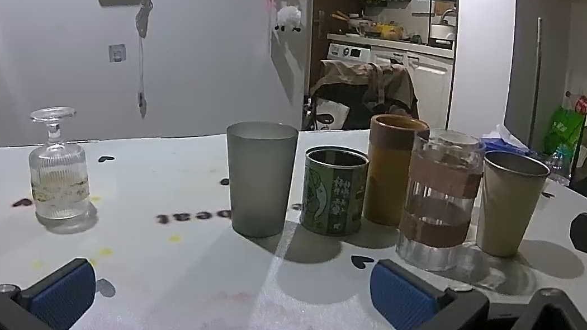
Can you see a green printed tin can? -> yep
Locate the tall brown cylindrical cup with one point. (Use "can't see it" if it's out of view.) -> [392, 177]
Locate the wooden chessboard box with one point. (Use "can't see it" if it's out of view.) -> can't see it
